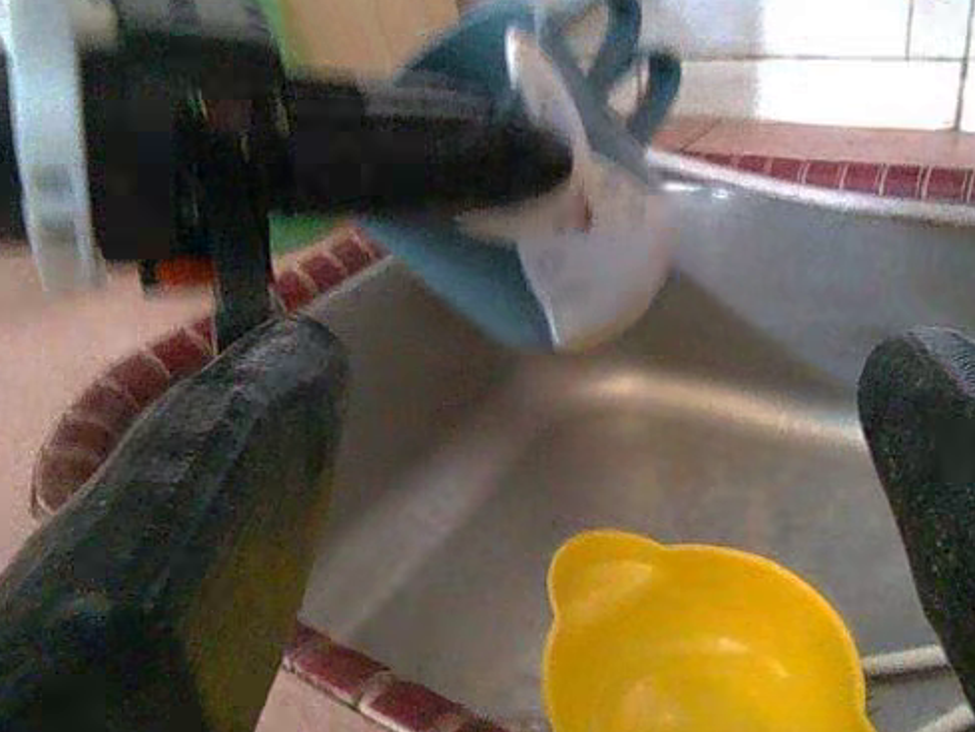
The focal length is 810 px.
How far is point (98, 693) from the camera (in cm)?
5.3
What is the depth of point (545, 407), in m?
0.490
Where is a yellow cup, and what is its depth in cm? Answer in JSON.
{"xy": [700, 663], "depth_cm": 30.5}
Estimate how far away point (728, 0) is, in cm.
46.5
